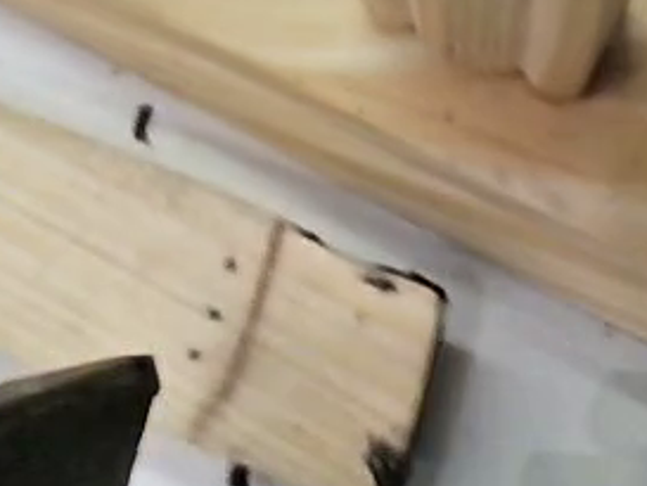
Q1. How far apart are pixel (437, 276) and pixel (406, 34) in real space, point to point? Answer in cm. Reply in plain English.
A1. The real-world distance between pixel (437, 276) and pixel (406, 34) is approximately 4.3 centimetres.

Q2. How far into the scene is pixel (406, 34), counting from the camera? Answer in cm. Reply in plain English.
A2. Measured from the camera, pixel (406, 34) is 11.5 centimetres away.

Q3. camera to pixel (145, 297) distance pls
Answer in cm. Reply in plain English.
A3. The depth of pixel (145, 297) is 12.4 centimetres.

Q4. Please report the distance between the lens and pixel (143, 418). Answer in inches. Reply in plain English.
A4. Measured from the camera, pixel (143, 418) is 3.8 inches away.

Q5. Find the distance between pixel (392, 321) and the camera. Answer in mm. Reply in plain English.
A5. Pixel (392, 321) sits 115 millimetres from the camera.

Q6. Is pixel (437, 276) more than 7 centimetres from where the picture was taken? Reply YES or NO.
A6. YES

